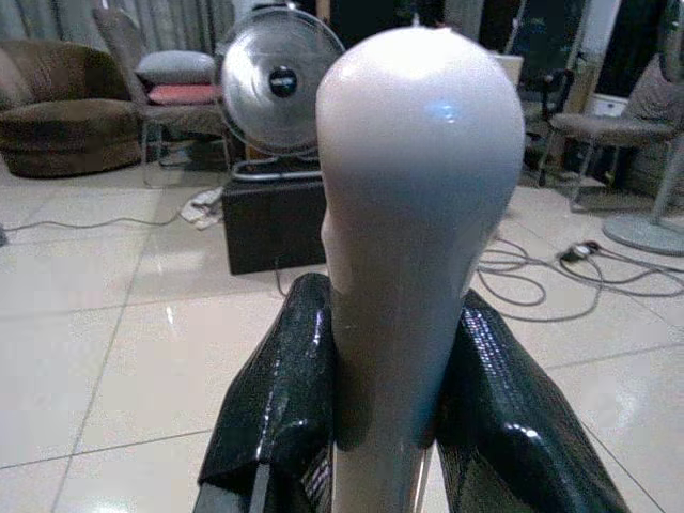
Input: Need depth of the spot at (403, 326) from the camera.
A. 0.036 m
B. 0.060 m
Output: B
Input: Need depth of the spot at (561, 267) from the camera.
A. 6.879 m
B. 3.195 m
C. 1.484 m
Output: C
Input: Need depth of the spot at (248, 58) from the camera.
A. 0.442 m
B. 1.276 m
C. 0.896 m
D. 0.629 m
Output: B
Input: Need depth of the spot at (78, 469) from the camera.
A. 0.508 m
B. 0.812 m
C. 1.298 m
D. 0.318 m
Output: B
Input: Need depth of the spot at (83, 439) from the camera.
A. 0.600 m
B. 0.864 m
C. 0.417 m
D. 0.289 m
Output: B
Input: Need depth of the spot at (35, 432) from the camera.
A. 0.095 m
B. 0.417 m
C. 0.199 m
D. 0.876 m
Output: D
